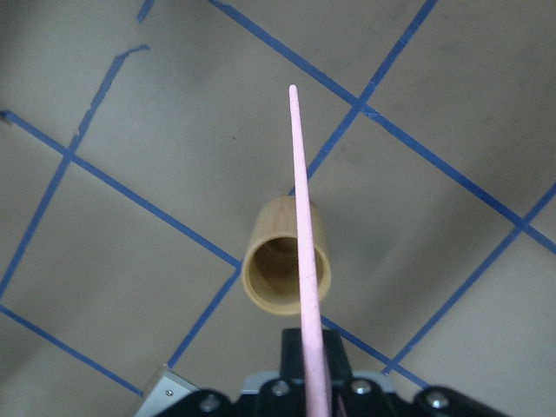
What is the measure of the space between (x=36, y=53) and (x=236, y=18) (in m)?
0.23

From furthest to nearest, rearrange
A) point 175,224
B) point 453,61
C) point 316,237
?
point 175,224 > point 453,61 > point 316,237

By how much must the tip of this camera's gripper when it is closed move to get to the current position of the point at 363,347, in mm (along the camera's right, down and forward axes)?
(97, 123, 364)

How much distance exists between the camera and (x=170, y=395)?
0.56 metres

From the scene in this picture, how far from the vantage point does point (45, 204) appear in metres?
0.50

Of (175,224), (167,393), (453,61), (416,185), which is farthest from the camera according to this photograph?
(167,393)

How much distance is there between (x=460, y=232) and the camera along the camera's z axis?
47.4 centimetres

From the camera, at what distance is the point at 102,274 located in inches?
20.47

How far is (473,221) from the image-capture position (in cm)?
46.9

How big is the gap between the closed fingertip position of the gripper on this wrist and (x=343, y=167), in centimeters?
32.5

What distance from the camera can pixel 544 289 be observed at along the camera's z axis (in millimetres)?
487

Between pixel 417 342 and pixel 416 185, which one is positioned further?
pixel 417 342

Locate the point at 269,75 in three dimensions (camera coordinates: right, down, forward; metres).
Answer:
(-0.011, -0.145, 0.439)

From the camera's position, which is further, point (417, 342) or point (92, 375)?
point (92, 375)

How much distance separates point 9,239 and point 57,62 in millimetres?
235

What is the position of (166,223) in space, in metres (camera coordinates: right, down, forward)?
(-0.139, 0.019, 0.496)

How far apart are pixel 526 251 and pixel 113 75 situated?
20.35 inches

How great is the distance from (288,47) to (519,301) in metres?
0.41

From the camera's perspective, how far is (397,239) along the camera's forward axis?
481 millimetres

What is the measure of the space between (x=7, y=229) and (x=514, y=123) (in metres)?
0.62

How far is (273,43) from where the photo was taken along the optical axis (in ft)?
1.41

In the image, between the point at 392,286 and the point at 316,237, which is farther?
the point at 392,286

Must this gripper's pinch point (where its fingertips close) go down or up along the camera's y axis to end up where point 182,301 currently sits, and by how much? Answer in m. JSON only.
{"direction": "down", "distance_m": 0.062}

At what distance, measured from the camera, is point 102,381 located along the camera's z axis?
0.57 metres

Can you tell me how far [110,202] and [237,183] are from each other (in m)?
0.16

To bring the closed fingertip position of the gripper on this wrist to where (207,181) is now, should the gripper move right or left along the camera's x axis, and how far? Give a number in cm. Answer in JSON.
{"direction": "left", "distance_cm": 9.7}

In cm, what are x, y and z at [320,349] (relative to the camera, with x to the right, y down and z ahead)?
(1.4, 4.9, 13.9)
